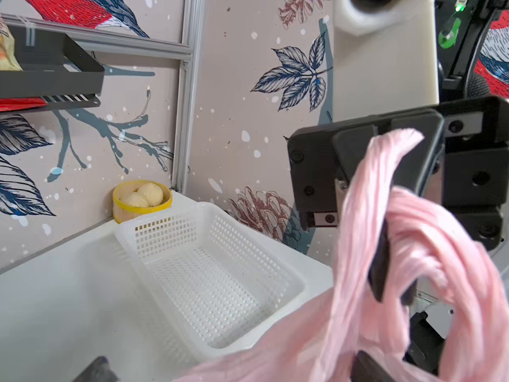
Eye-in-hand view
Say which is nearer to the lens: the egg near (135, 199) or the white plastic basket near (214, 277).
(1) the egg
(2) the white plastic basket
2
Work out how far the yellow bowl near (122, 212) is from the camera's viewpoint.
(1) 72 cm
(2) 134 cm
1
